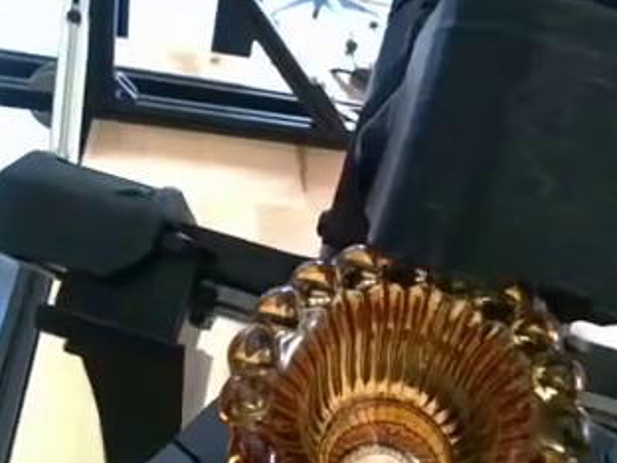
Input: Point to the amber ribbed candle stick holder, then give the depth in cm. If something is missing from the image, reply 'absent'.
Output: <398, 422>, 7.5 cm
